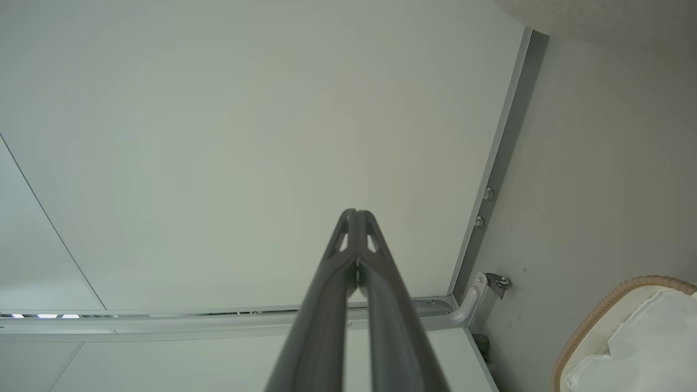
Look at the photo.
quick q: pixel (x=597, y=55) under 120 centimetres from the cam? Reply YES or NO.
YES.

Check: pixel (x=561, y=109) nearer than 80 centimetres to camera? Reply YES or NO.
YES.

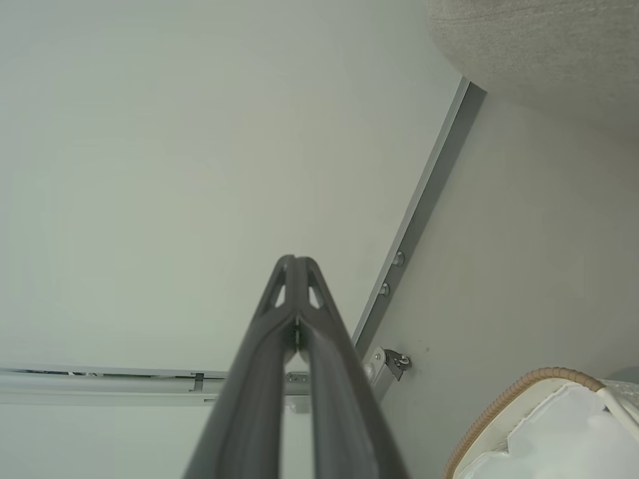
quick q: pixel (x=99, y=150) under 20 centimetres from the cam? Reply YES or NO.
NO.

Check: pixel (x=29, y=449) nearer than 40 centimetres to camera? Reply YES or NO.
NO.

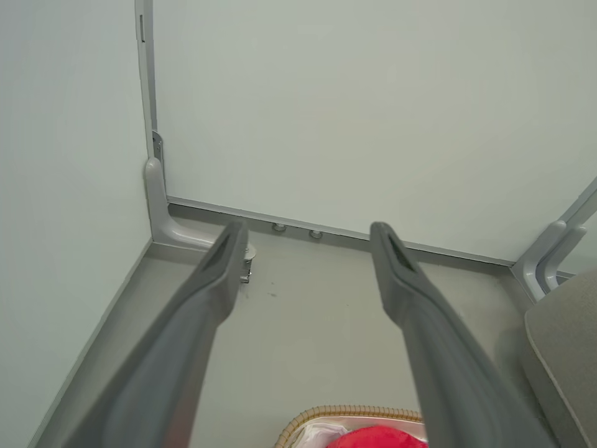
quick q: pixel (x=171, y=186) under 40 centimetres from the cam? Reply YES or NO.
NO.

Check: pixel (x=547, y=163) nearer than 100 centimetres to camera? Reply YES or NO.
YES.

